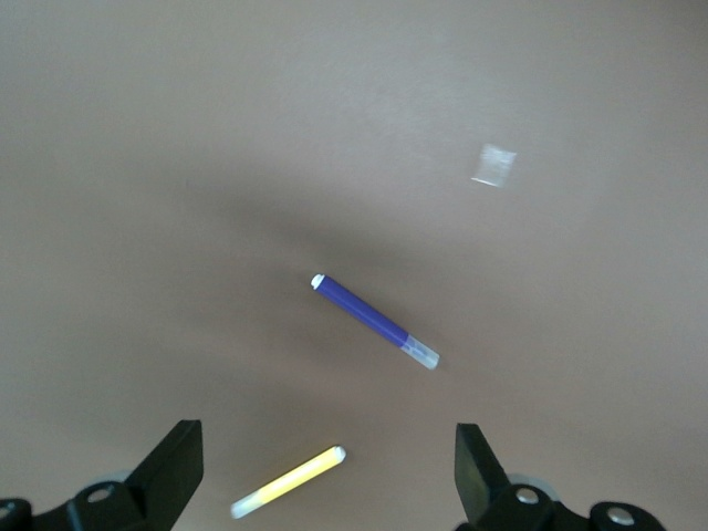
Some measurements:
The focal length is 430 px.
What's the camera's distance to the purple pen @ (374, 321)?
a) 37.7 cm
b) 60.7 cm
a
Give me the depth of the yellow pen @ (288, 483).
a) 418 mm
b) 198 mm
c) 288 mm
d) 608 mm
a
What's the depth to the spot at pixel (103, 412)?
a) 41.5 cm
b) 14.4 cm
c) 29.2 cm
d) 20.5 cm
a
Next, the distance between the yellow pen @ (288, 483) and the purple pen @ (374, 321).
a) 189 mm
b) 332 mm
a
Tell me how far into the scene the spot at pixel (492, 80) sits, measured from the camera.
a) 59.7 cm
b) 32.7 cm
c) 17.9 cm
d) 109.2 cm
b
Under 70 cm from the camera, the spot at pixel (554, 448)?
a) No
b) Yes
b
